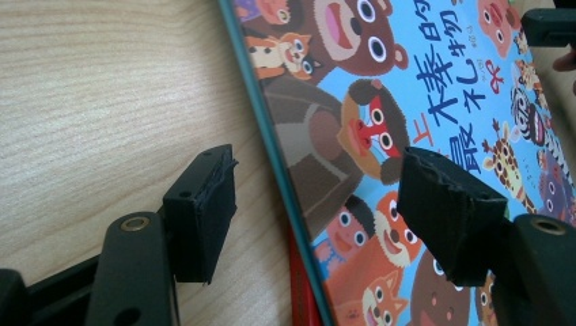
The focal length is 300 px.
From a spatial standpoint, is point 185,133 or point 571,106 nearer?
point 185,133

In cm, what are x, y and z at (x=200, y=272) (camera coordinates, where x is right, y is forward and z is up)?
(-2.0, 6.8, -2.5)

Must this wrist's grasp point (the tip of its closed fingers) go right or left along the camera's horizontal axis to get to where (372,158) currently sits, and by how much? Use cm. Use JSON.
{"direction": "right", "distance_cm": 2.0}

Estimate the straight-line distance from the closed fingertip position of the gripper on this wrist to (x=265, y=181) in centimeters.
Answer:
2.0

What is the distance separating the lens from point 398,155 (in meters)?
0.11

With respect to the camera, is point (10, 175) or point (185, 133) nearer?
point (10, 175)

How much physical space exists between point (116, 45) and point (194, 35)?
0.03 meters

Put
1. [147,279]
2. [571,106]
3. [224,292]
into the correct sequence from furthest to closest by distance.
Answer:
[571,106], [224,292], [147,279]

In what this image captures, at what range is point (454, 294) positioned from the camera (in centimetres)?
12.8

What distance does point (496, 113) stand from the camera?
189 millimetres

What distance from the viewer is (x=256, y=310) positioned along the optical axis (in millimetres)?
105

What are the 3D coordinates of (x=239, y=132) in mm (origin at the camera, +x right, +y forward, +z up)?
(-18, 113, 12)

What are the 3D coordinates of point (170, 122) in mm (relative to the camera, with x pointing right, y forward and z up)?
(-40, 101, 14)

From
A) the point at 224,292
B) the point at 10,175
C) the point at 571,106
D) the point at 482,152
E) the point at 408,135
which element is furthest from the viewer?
the point at 571,106

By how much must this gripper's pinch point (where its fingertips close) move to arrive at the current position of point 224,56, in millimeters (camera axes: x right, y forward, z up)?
(-35, 4, 44)

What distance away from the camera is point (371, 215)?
0.10 metres

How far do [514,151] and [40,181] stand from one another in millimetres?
246

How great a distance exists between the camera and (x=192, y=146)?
103 millimetres

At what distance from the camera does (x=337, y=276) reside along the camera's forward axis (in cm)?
9.8

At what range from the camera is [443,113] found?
146 mm

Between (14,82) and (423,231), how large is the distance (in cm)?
11.9

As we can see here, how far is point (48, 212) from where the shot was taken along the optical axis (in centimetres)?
8.0

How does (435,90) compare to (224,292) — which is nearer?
(224,292)

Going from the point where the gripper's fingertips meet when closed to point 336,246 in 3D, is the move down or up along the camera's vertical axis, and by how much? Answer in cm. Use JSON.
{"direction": "down", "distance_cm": 2.6}

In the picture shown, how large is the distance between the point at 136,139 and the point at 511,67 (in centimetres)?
25.0

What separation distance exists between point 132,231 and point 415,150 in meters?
0.08

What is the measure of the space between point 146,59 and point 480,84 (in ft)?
0.61
